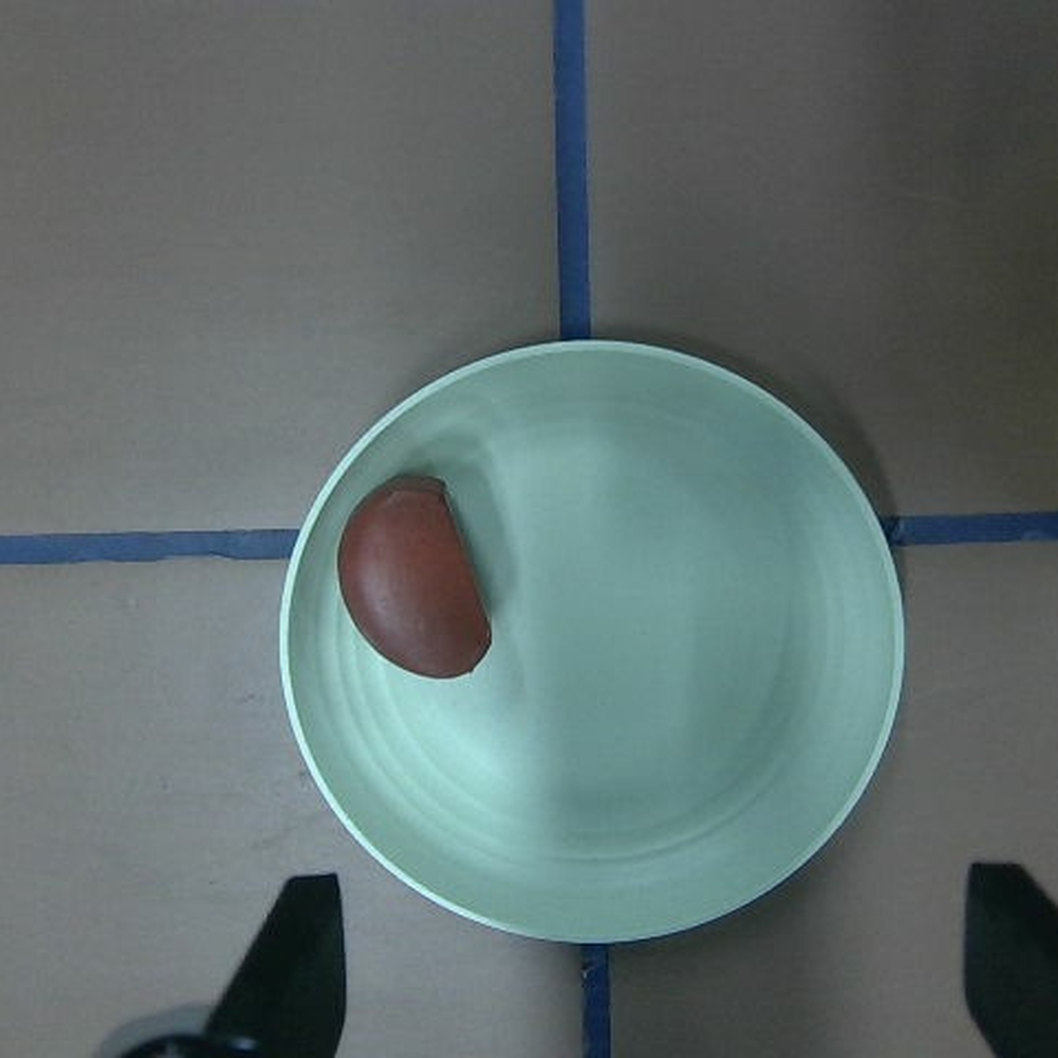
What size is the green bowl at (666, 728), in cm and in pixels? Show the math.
True size ≈ 19.9 cm
Edge pixels: (281, 641), (902, 641)
Size in pixels = 902 − 281 = 621 px
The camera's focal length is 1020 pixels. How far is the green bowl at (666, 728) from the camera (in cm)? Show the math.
Distance from the camera = focal length × true size ÷ size in pixels = 1020 × 19.9 ÷ 621 = 32.7 cm
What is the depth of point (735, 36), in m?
0.321
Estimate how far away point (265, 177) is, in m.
0.329
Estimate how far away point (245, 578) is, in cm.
35.0
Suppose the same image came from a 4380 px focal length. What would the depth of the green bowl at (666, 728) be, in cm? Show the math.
Distance from the camera = focal length × true size ÷ size in pixels = 4380 × 19.9 ÷ 621 = 140.4 cm
